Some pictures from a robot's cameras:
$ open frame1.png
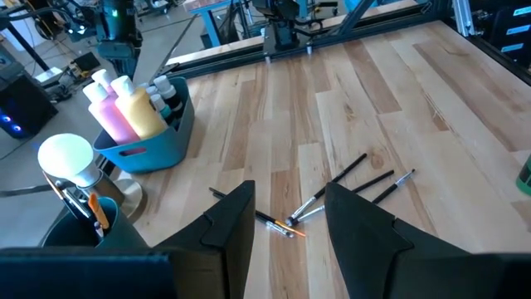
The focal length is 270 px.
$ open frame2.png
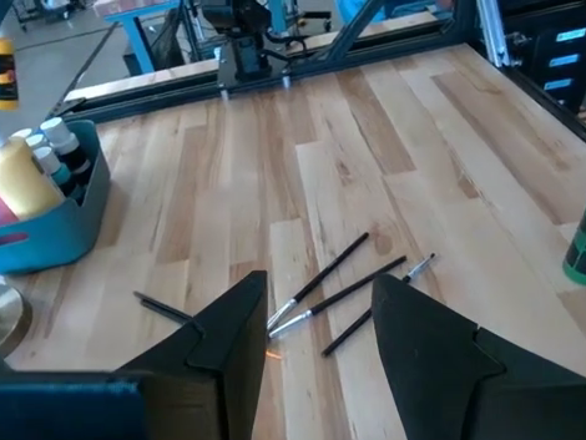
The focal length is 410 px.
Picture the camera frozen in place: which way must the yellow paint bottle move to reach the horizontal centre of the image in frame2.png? Right
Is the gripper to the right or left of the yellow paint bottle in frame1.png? Right
